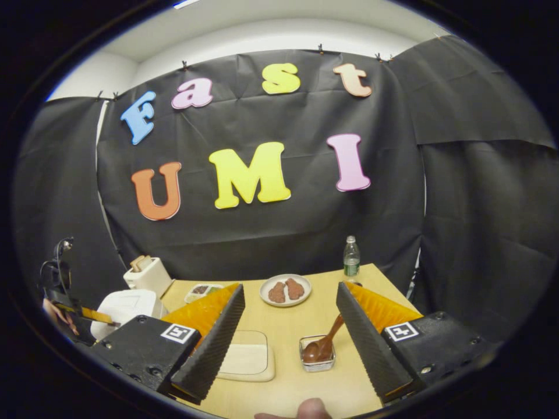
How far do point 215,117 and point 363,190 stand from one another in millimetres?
849

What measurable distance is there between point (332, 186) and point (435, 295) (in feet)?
3.100

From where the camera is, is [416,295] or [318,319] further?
[416,295]

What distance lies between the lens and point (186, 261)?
33.72 inches

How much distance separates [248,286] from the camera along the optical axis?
2.417ft

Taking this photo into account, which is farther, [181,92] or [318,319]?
[181,92]

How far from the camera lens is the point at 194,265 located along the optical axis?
0.861 m

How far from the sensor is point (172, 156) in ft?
2.604

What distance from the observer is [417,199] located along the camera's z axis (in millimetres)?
844

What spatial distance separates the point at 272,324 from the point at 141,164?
1028 millimetres

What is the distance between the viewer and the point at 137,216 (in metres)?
0.802

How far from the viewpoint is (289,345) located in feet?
1.261

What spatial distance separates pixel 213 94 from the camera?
78.1 cm

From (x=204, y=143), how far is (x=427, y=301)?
1606 mm

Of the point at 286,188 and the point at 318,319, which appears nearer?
the point at 318,319

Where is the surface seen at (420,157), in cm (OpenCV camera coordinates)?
(81.2, -35.3, 82.4)

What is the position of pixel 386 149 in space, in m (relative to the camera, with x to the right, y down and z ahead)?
(0.561, -0.364, 0.829)
